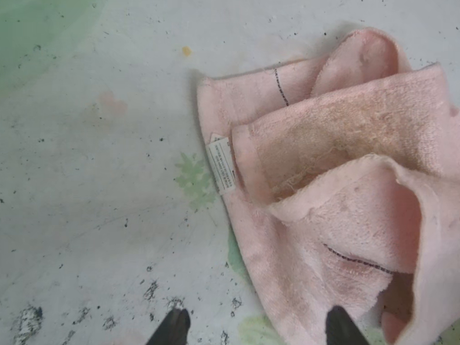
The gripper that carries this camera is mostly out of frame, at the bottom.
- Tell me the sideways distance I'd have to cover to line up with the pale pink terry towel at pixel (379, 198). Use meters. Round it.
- right by 0.07 meters
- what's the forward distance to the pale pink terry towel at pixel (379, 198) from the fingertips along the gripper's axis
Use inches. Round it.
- 3 inches
